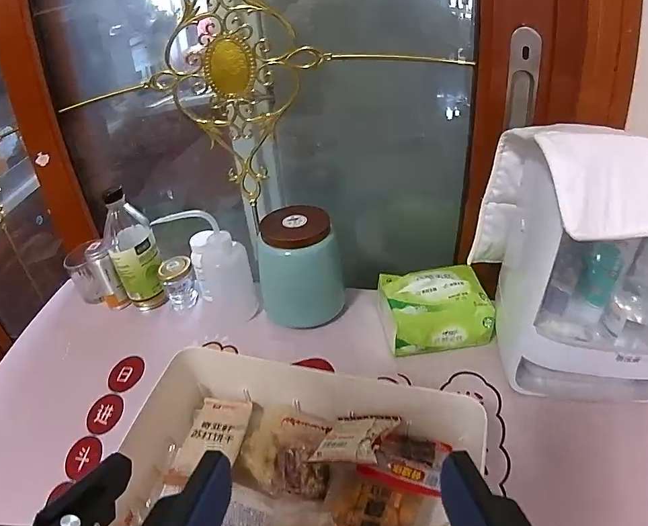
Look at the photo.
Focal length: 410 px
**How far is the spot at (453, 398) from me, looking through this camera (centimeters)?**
Its depth is about 34.2 cm.

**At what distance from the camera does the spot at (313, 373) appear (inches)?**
Roughly 14.9 in from the viewpoint.

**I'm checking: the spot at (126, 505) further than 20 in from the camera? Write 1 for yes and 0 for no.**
0

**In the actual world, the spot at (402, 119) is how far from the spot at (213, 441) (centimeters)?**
roughly 43.4 cm

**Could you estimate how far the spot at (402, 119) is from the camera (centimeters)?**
49.6 cm or so.

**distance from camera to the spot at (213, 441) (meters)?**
Approximately 0.371 m.

